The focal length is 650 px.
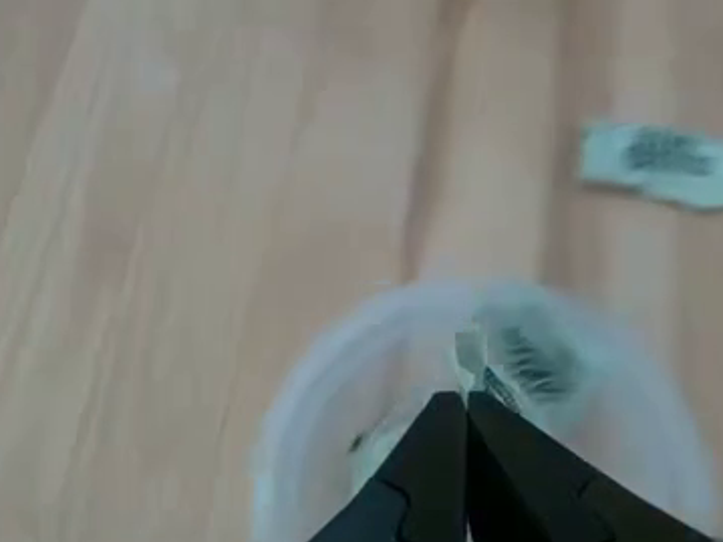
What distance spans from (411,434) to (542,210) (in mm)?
155

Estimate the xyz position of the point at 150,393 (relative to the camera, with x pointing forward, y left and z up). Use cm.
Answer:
(20.9, 6.7, -3.9)

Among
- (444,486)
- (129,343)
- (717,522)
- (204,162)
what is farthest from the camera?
(204,162)

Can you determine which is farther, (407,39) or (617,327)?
(407,39)

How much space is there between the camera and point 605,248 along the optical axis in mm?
219

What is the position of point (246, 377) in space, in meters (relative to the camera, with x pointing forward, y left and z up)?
(0.210, 0.037, -0.034)

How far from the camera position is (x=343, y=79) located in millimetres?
249

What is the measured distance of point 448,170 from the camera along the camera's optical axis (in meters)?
0.233

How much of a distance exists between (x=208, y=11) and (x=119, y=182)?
80 millimetres

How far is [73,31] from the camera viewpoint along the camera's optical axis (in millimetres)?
263

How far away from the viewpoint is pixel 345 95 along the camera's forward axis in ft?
0.807

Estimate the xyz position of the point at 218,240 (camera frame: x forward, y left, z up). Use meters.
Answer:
(0.227, 0.049, 0.010)

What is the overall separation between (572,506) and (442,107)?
197 millimetres

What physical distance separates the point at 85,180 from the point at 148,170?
2.2 centimetres

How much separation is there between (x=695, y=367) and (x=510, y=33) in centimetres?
14.2

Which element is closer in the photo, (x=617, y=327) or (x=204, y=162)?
(x=617, y=327)

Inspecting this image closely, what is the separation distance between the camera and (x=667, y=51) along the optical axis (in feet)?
0.810

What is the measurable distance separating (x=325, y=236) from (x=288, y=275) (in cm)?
1.8

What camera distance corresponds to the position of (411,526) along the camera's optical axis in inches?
2.43

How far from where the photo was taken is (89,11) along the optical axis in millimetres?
266

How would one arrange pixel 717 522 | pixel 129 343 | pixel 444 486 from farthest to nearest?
pixel 129 343, pixel 717 522, pixel 444 486

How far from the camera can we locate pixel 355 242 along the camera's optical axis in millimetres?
224

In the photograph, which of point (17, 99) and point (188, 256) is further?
point (17, 99)
